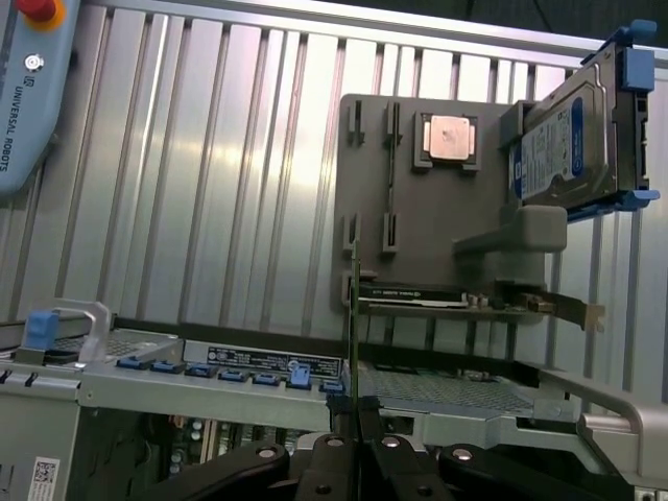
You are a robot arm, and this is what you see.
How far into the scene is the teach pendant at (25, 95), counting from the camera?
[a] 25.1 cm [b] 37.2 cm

b

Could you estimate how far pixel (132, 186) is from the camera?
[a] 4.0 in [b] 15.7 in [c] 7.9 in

b

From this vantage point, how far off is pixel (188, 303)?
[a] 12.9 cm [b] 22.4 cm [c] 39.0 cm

c

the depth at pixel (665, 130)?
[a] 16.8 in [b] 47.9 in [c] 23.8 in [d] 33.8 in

a

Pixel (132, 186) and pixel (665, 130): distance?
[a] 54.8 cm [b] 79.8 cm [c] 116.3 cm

a

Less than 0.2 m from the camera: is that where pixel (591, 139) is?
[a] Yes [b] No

b

